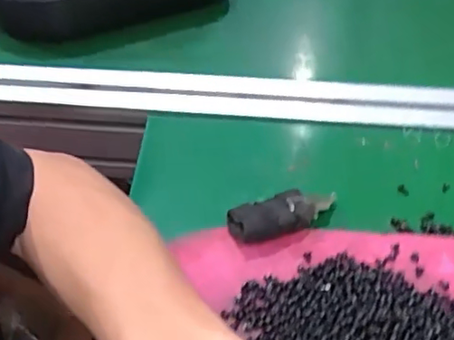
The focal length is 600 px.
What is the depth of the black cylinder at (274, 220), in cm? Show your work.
Edges: (228, 230), (334, 198)
True size: about 6.6 cm
Size in the image = sqrt((334 - 228)^2 + (230 - 198)^2) = 111 px
Distance from the camera = focal length * true size / size in the image = 600 * 6.6 / 111 = 35.7 cm
